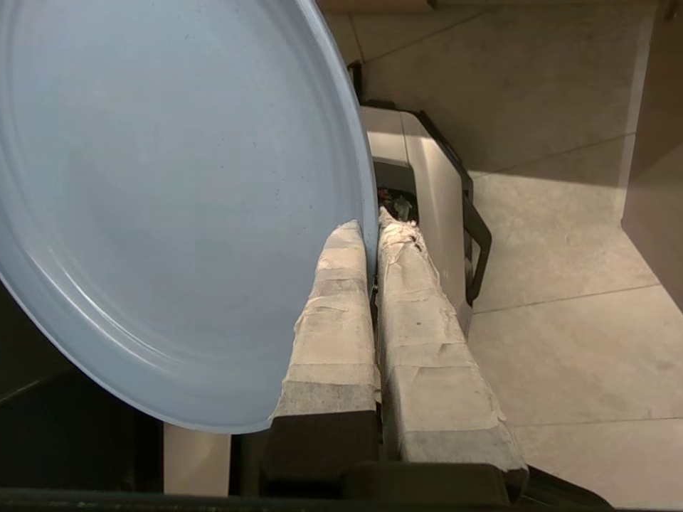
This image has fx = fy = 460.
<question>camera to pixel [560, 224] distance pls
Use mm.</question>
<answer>1050</answer>
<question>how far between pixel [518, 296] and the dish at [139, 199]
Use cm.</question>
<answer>109.1</answer>
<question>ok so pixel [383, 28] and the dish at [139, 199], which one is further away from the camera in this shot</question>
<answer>pixel [383, 28]</answer>
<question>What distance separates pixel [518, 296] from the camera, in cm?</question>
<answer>114.3</answer>
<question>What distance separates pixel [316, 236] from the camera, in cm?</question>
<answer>16.3</answer>
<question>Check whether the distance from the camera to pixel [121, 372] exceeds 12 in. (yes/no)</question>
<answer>no</answer>
